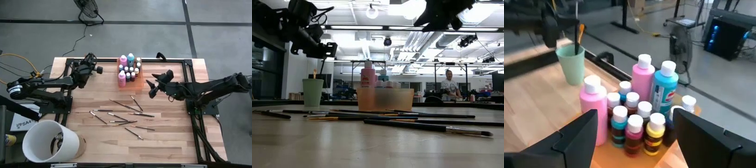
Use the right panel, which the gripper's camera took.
Looking at the picture, what's the actual width of the mint-green cup at (571, 64)?
6.7 cm

What would a ruler say the mint-green cup at (571, 64) is, lengthwise?
12.4 cm

